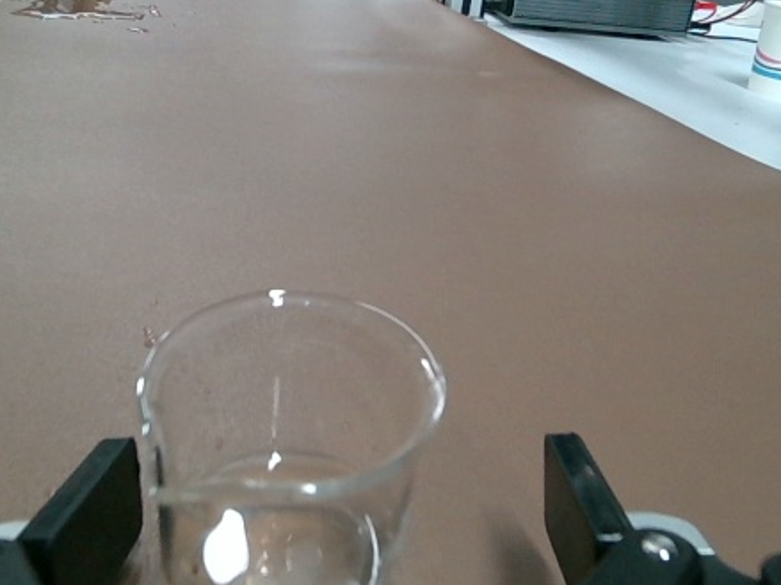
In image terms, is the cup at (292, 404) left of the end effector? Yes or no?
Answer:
Yes
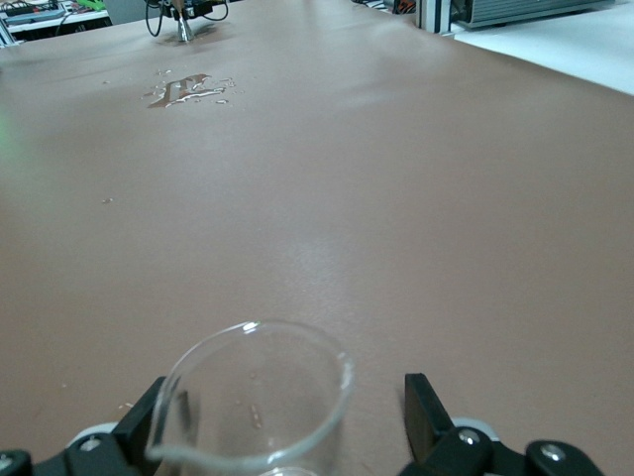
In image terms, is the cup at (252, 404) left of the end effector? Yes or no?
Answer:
Yes
